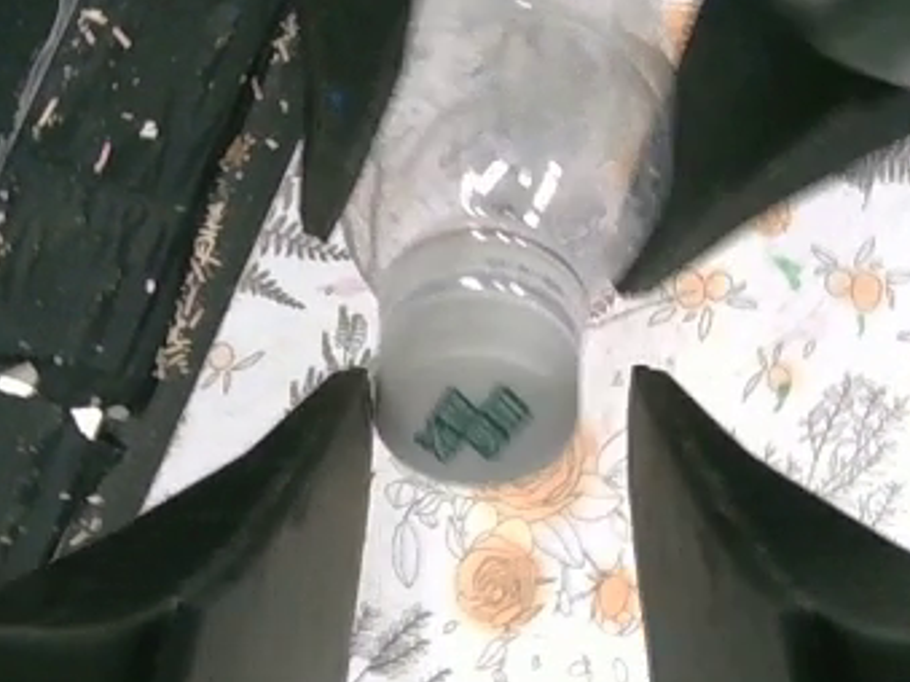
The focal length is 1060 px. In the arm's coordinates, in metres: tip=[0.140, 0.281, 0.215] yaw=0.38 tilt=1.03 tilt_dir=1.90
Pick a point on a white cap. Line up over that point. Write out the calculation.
White cap: pixel (476, 369)
Going straight down, the gripper lands at: (501, 394)
Offset right in the image ≈ -0.003 m
Offset up in the image ≈ 0.003 m
Image right, in the arm's axes = (cos(yaw), sin(yaw)) = (cos(0.38), sin(0.38)) = (0.929, 0.371)
Image up, in the arm's axes = (-sin(yaw), cos(yaw)) = (-0.371, 0.929)
Move = offset right * image right + offset up * image up = -0.003 * (0.929, 0.371) + 0.003 * (-0.371, 0.929) = (-0.004, 0.002) m
Target = tip + move = (0.140, 0.281) + (-0.004, 0.002) = (0.136, 0.283) m
Length of the move = sqrt((-0.004)^2 + 0.002^2) = 0.004 m
Lined up before the move (within 0.02 m)? 0.004 < 0.02, so yes
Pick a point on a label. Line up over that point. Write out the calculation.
Label: pixel (465, 422)
Going straight down, the gripper lands at: (501, 394)
Offset right in the image ≈ -0.005 m
Offset up in the image ≈ -0.004 m
Image right, in the arm's axes = (cos(yaw), sin(yaw)) = (cos(0.38), sin(0.38)) = (0.929, 0.371)
Image up, in the arm's axes = (-sin(yaw), cos(yaw)) = (-0.371, 0.929)
Move = offset right * image right + offset up * image up = -0.005 * (0.929, 0.371) + (-0.004) * (-0.371, 0.929) = (-0.003, -0.006) m
Target = tip + move = (0.140, 0.281) + (-0.003, -0.006) = (0.137, 0.275) m
Length of the move = sqrt((-0.003)^2 + (-0.006)^2) = 0.007 m
Lined up before the move (within 0.02 m)? 0.007 < 0.02, so yes
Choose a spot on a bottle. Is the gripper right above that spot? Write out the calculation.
Bottle: pixel (506, 194)
Going straight down, the gripper lands at: (501, 394)
Offset right in the image ≈ 0.002 m
Offset up in the image ≈ 0.032 m
Image right, in the arm's axes = (cos(yaw), sin(yaw)) = (cos(0.38), sin(0.38)) = (0.929, 0.371)
Image up, in the arm's axes = (-sin(yaw), cos(yaw)) = (-0.371, 0.929)
Move = offset right * image right + offset up * image up = 0.002 * (0.929, 0.371) + 0.032 * (-0.371, 0.929) = (-0.010, 0.030) m
Target = tip + move = (0.140, 0.281) + (-0.010, 0.030) = (0.130, 0.311) m
Length of the move = sqrt((-0.010)^2 + 0.030^2) = 0.032 m
Lined up (within 0.02 m)? 0.032 >= 0.02, so no
